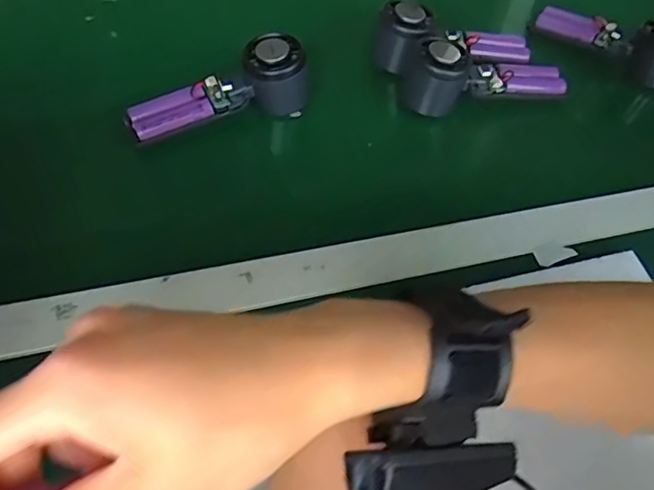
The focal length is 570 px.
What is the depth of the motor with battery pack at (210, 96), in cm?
50.2
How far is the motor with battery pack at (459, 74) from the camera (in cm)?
55.2
